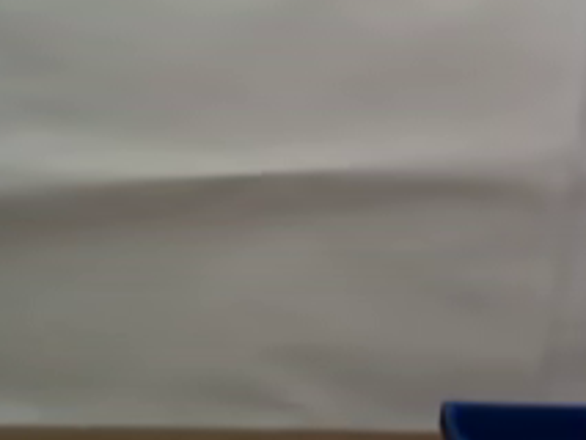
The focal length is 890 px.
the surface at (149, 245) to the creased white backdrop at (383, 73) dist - 19.3 centimetres
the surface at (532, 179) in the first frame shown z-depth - 60.1 centimetres
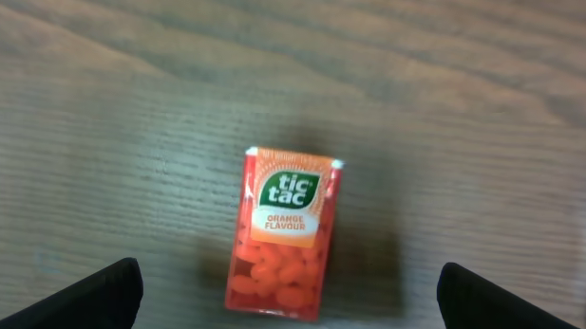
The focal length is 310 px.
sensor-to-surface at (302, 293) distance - 11.5 centimetres
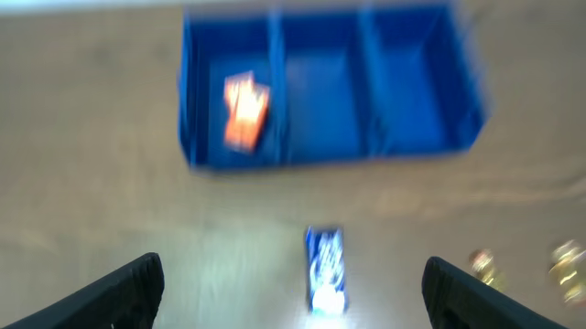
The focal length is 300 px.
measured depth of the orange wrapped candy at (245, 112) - 31.9 centimetres
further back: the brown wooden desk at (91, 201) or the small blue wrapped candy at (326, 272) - the brown wooden desk
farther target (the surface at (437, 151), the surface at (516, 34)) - the surface at (516, 34)
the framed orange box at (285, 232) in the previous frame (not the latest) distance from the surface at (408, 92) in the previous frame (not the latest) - 8.1 centimetres
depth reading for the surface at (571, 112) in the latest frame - 36.3 centimetres
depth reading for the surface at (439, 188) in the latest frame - 33.5 centimetres
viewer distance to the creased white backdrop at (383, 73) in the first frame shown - 58.7 centimetres
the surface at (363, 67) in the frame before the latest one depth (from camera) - 13.6 centimetres
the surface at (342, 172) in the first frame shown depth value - 60.1 centimetres
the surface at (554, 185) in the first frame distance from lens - 60.2 centimetres
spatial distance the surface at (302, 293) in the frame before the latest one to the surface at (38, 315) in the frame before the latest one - 8.0 centimetres
